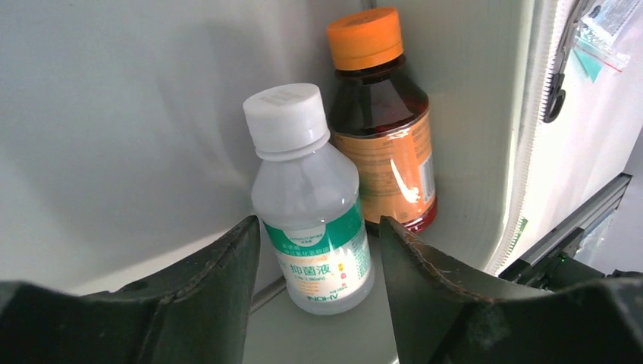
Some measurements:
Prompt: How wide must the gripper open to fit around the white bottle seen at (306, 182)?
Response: 41 mm.

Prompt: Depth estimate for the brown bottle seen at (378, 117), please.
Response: 130 mm.

